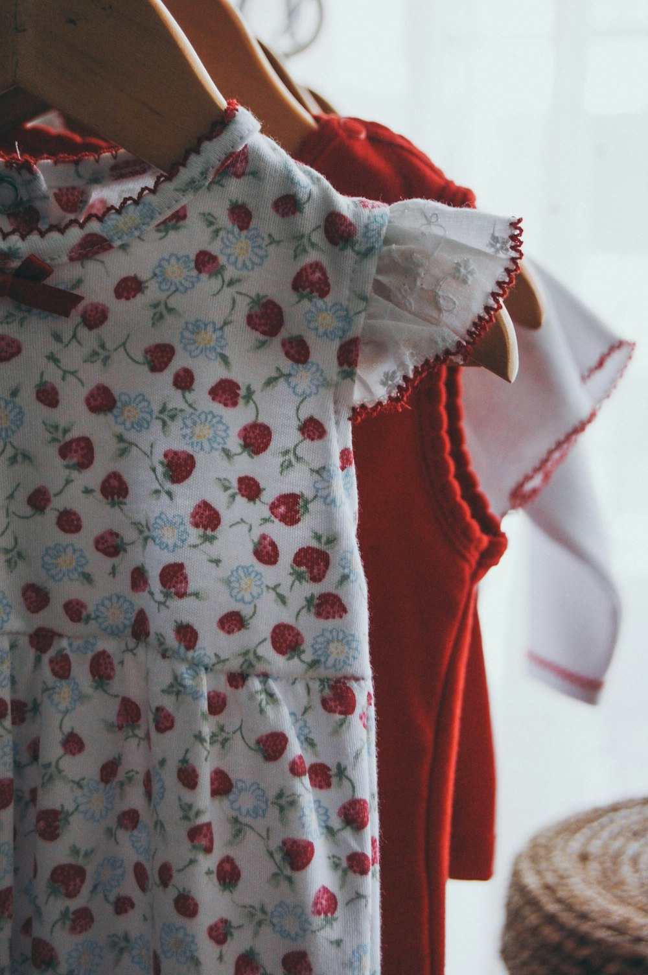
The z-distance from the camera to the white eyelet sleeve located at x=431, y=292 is 14.8 inches.
